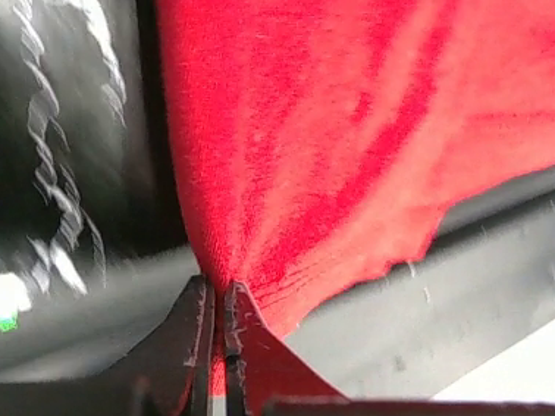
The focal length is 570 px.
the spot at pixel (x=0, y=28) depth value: 10 centimetres
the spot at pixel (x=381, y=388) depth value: 28 centimetres
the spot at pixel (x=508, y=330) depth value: 36 centimetres
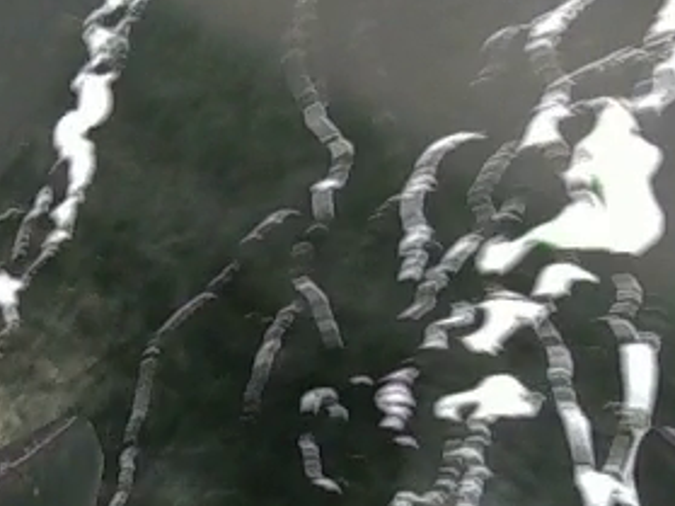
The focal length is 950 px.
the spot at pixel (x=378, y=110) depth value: 23 centimetres
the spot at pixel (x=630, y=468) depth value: 23 centimetres
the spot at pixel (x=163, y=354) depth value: 21 centimetres
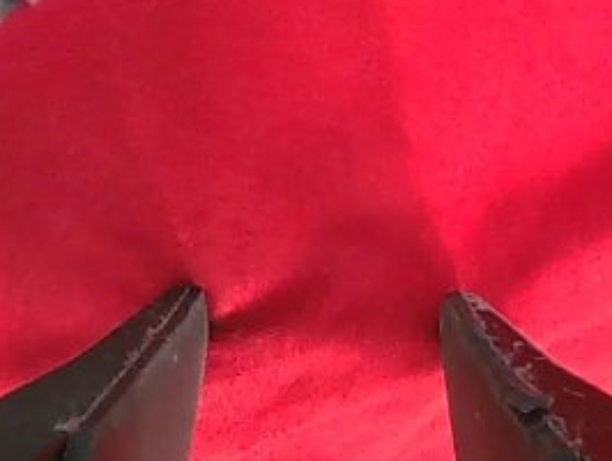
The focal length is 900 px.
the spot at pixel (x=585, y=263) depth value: 15 centimetres
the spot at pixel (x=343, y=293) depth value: 15 centimetres
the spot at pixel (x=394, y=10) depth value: 12 centimetres
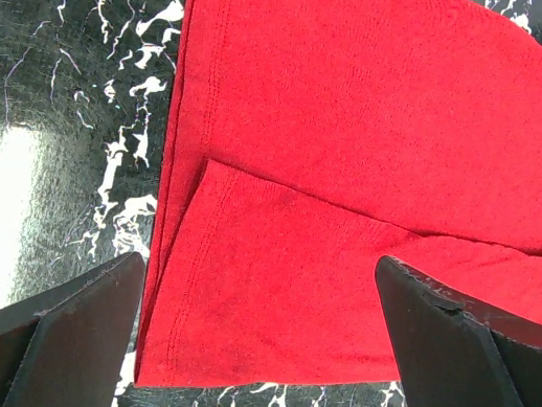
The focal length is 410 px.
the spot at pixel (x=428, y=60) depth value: 34 centimetres
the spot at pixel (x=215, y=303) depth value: 29 centimetres
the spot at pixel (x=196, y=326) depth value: 29 centimetres
